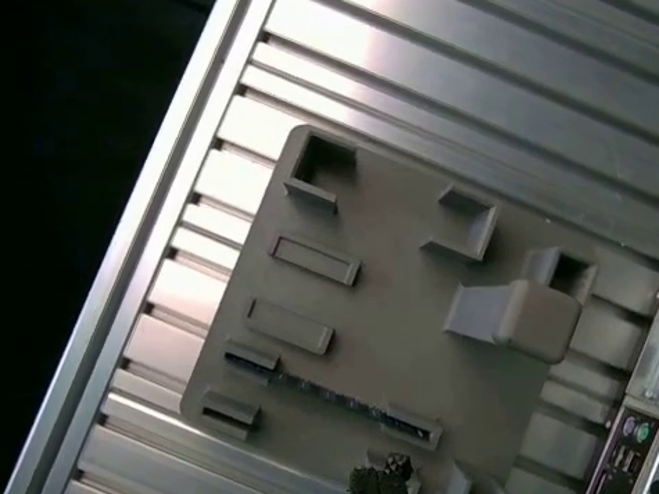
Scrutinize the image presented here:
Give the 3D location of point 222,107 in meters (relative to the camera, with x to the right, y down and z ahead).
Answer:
(-0.072, -0.094, 0.377)

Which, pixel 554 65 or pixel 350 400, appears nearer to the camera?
pixel 350 400

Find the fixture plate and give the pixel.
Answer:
[372, 297]

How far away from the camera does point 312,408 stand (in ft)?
1.16

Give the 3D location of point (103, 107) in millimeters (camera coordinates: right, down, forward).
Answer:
(-487, -300, 1208)

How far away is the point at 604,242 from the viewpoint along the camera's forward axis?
368mm

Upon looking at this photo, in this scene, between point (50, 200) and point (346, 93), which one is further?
point (50, 200)

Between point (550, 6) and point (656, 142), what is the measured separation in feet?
0.39

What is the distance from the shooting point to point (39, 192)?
1194 millimetres

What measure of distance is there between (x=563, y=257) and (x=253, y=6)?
26.3 centimetres

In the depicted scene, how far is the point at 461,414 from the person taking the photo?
353mm

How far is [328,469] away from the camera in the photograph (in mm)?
350

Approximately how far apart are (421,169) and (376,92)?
0.06 metres

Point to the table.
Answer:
(483, 60)

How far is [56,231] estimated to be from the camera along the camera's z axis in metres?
1.19

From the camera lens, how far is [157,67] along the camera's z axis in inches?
47.75

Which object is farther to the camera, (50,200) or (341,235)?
(50,200)

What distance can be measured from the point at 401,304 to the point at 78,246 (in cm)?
101.0

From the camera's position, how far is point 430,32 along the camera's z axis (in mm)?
380
